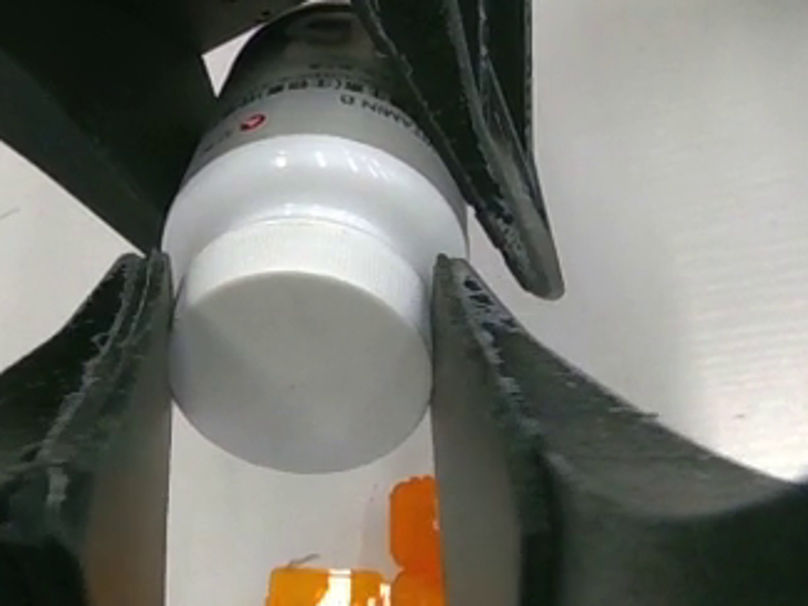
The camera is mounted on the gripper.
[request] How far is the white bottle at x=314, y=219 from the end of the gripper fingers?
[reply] around 1.5 cm
